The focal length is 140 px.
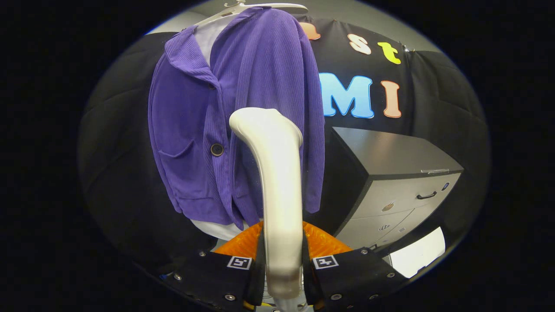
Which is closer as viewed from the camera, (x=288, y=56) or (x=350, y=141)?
(x=288, y=56)

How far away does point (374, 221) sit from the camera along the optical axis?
321 mm

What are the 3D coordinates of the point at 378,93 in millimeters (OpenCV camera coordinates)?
(608, -497, 649)

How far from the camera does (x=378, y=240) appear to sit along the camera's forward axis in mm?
427

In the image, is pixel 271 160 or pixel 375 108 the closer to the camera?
pixel 271 160

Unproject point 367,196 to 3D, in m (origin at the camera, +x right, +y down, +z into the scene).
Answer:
(0.181, 0.084, 0.257)

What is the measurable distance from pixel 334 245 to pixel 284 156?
0.09 m

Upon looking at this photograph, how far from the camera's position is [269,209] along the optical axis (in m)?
0.11

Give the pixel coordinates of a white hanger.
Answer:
(243,6)

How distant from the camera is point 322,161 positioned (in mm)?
263

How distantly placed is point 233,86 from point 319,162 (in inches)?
8.43

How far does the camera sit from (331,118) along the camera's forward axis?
0.77 meters

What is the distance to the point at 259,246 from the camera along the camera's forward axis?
0.08 m

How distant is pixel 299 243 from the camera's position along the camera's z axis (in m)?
0.09

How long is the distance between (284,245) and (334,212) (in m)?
0.36

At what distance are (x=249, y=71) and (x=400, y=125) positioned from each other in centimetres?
106.2

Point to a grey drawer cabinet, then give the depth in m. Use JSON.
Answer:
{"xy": [399, 190], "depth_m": 0.244}

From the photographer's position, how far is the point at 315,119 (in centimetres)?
22.7

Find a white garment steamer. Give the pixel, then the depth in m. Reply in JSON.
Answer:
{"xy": [275, 173], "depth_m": 0.112}

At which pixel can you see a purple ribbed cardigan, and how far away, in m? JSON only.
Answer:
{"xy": [255, 95], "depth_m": 0.192}
